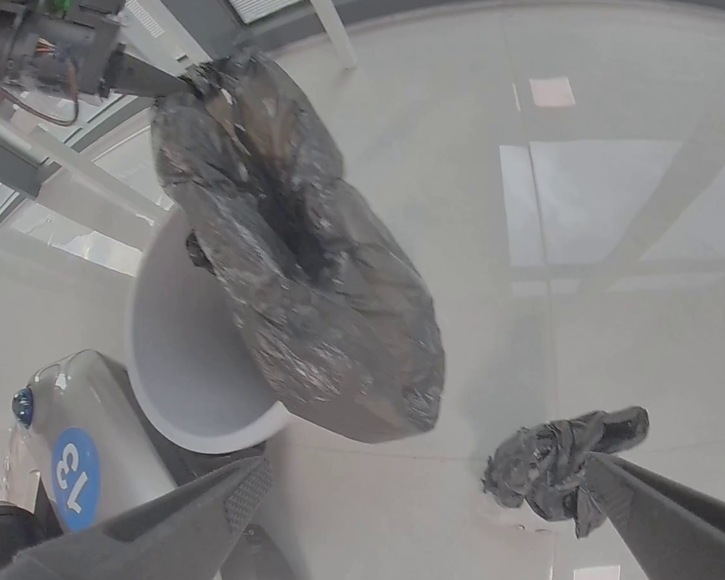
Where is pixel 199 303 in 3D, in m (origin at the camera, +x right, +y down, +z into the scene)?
(-0.180, 0.014, 0.353)

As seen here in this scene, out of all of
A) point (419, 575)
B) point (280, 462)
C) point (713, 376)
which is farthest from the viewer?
point (280, 462)

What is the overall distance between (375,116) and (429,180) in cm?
17.8

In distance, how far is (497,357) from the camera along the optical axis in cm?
36.8

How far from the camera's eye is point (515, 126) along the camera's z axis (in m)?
0.43

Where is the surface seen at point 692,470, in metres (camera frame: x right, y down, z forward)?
(0.367, 0.211, 0.229)

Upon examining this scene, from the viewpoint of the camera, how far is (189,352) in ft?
1.08

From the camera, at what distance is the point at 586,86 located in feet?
1.30

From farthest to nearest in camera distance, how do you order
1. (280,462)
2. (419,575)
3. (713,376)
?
(280,462) > (419,575) > (713,376)

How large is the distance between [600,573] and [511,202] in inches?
19.10

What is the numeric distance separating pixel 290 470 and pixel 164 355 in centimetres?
24.5

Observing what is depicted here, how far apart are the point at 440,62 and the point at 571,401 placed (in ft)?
1.96

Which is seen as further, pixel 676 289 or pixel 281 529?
pixel 281 529

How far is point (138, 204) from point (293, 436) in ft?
1.69

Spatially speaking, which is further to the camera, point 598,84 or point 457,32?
point 457,32

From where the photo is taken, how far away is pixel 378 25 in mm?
653

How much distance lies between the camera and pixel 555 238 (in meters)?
0.37

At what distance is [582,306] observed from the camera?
33.8 cm

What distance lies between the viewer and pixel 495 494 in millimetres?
259

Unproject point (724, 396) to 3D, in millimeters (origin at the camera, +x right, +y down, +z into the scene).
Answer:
(418, 125, 233)

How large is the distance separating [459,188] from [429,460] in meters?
0.36

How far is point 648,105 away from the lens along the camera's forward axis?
1.141 feet

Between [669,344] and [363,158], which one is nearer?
[669,344]
